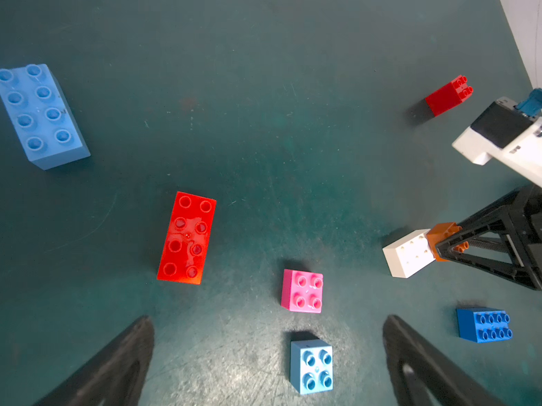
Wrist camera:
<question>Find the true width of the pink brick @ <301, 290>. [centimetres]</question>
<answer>3.5 cm</answer>
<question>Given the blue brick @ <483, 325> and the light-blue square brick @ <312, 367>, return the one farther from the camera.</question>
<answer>the blue brick</answer>
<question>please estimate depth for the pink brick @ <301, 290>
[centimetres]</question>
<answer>20.1 cm</answer>
